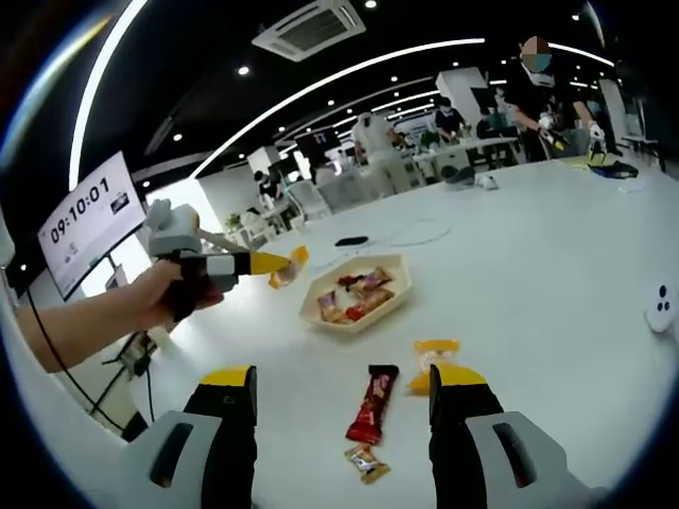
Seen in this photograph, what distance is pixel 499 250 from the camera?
342 millimetres

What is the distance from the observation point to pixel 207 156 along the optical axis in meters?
4.015

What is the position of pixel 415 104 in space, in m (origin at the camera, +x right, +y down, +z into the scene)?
(1.935, -4.261, 4.726)

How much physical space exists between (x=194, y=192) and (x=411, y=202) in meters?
5.355

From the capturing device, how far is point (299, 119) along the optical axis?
4.554 meters

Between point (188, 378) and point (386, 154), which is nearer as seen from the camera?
point (188, 378)

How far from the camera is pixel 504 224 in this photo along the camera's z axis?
407 mm

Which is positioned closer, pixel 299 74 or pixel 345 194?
pixel 345 194

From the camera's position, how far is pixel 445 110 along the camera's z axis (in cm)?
290.2

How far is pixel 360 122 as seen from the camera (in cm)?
204.1

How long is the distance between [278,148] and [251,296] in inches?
218.31

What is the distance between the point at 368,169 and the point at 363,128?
449mm

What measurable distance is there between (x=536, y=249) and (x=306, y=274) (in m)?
0.551

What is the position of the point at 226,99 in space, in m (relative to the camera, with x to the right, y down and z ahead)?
(-1.902, -2.665, 2.563)

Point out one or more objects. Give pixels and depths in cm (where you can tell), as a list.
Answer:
- yellow packet [435, 351]: 22.2 cm
- wall screen [91, 216]
- red bar [370, 404]: 19.6 cm
- small wrapped candy [361, 462]

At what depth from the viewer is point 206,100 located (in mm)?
2282

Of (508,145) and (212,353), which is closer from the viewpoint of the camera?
(212,353)

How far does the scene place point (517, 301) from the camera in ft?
0.764
